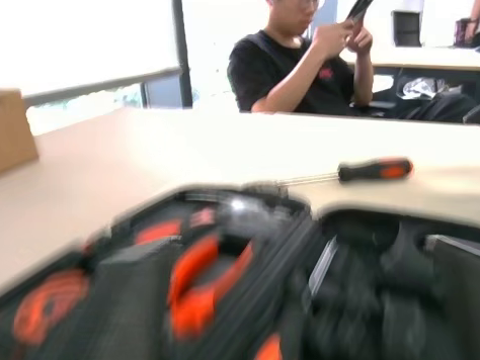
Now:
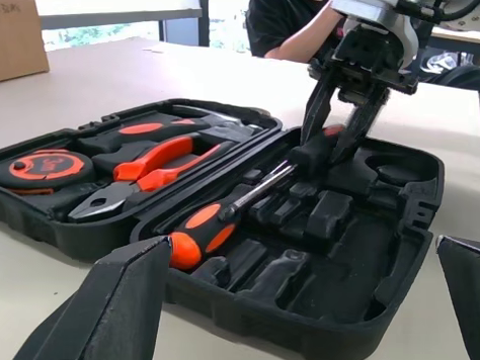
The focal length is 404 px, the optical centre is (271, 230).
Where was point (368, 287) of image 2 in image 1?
out of view
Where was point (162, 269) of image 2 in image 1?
on the gripper
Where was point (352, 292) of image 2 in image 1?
out of view
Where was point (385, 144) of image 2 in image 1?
[427, 217]
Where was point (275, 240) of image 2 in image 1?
out of view
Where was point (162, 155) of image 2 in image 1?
[188, 269]
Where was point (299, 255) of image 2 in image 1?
out of view
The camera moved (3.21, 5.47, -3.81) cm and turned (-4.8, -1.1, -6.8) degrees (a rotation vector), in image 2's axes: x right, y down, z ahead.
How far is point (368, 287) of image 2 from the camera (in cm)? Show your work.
Same point in image 1: out of view, so can't triangulate
Estimated depth ≈ 21.6 cm
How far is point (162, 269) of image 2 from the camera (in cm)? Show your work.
Same point in image 1: it moves with the camera, so can't triangulate
Estimated depth ≈ 9.7 cm
